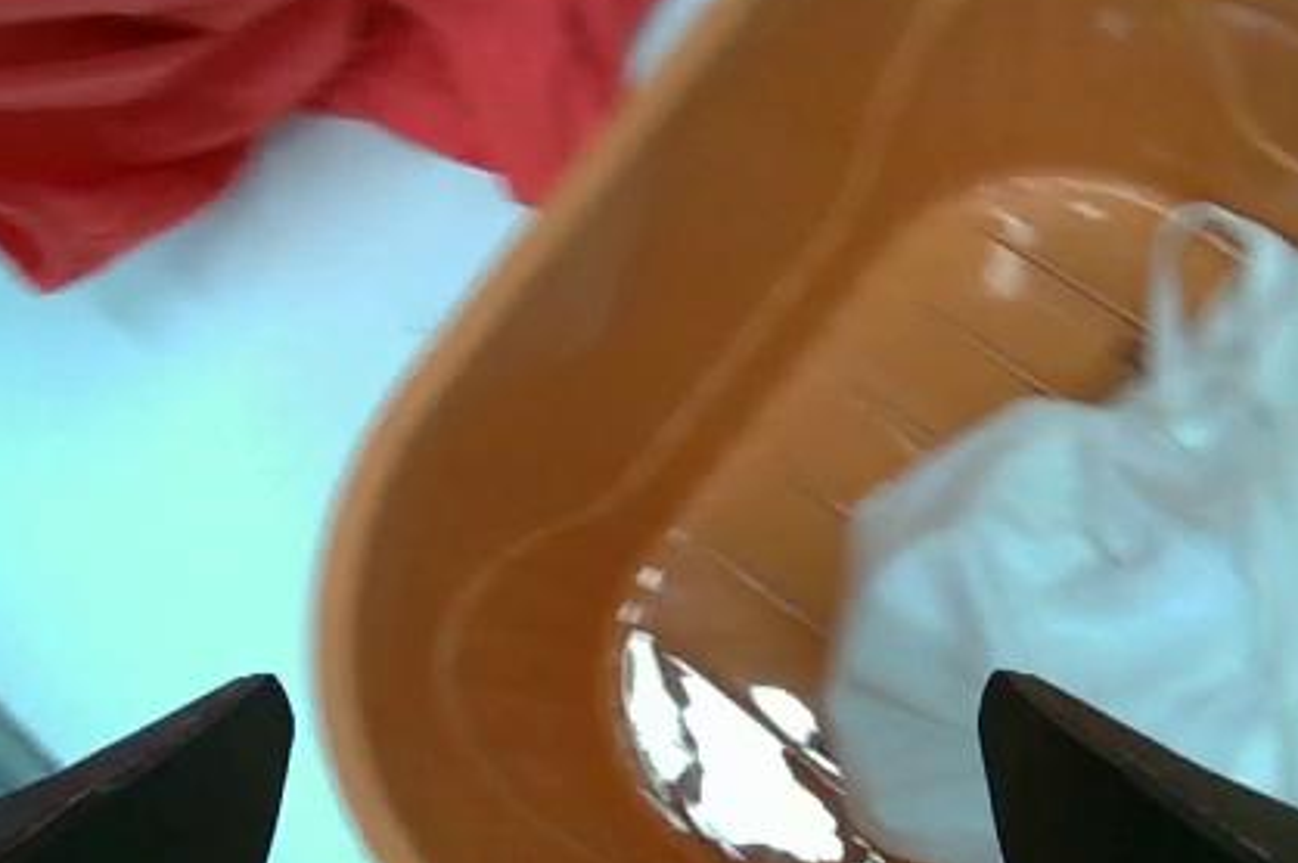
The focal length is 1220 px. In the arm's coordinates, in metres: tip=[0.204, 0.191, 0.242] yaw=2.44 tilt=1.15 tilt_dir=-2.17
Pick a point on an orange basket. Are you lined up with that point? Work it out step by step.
Orange basket: pixel (451, 737)
Going straight down, the gripper lands at: (804, 807)
Offset right in the picture ≈ -0.064 m
Offset up in the picture ≈ 0.010 m
Picture right, in the arm's axes = (cos(yaw), sin(yaw)) = (cos(2.44), sin(2.44)) = (-0.764, 0.645)
Picture up, in the arm's axes = (-sin(yaw), cos(yaw)) = (-0.645, -0.764)
Move = offset right · picture right + offset up · picture up = -0.064 · (-0.764, 0.645) + 0.010 · (-0.645, -0.764) = (0.042, -0.049) m
Goal = tip + move = (0.204, 0.191) + (0.042, -0.049) = (0.246, 0.142) m
Distance to move = √(0.042² + (-0.049)²) = 0.065 m
Lined up (within 0.02 m)? 0.065 ≥ 0.02, so no
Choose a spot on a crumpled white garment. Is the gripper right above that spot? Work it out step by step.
Crumpled white garment: pixel (1228, 585)
Going straight down, the gripper lands at: (804, 807)
Offset right in the picture ≈ 0.109 m
Offset up in the picture ≈ 0.048 m
Picture right, in the arm's axes = (cos(yaw), sin(yaw)) = (cos(2.44), sin(2.44)) = (-0.764, 0.645)
Picture up, in the arm's axes = (-sin(yaw), cos(yaw)) = (-0.645, -0.764)
Move = offset right · picture right + offset up · picture up = 0.109 · (-0.764, 0.645) + 0.048 · (-0.645, -0.764) = (-0.114, 0.034) m
Goal = tip + move = (0.204, 0.191) + (-0.114, 0.034) = (0.090, 0.225) m
Distance to move = √((-0.114)² + 0.034²) = 0.119 m
Lined up (within 0.02 m)? 0.119 ≥ 0.02, so no
